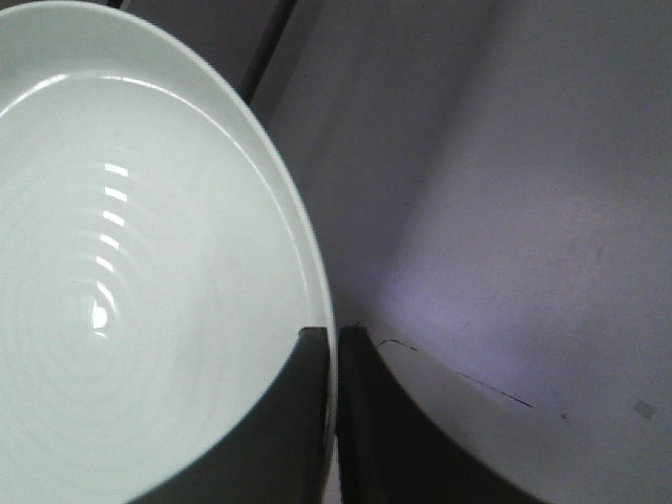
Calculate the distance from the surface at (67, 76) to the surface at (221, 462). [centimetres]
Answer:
Approximately 13.4 centimeters
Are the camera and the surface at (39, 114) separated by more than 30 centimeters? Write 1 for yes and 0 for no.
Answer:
0
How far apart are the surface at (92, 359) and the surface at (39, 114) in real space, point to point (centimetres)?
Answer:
Approximately 7.6 centimeters
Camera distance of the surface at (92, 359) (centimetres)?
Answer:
Approximately 15.2 centimeters
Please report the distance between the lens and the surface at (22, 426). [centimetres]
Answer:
Approximately 15.8 centimeters
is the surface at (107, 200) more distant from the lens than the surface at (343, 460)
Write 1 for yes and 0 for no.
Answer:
1
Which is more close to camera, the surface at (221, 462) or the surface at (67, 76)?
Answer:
The surface at (221, 462)
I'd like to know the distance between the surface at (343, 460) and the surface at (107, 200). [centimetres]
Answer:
Approximately 10.4 centimeters
